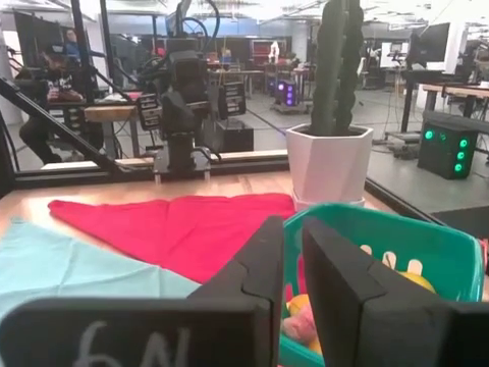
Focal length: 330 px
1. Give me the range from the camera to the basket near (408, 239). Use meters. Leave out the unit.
0.358
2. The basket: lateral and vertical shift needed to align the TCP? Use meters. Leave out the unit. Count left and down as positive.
[-0.152, +0.129]
